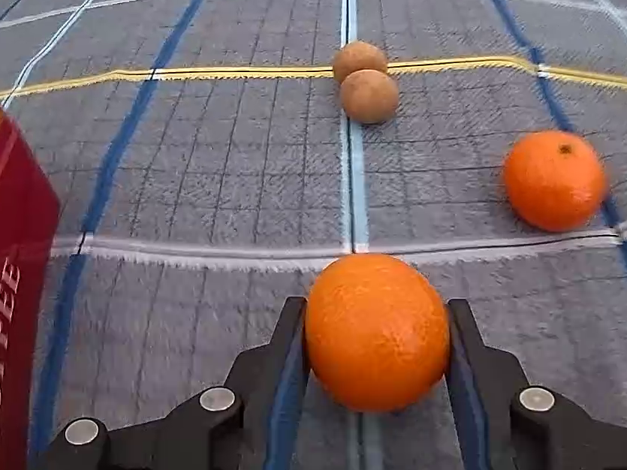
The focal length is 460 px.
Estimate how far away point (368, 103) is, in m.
0.187
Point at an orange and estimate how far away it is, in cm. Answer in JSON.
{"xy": [376, 331], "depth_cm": 9.7}
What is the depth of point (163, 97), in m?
0.206
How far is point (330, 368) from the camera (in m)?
0.098
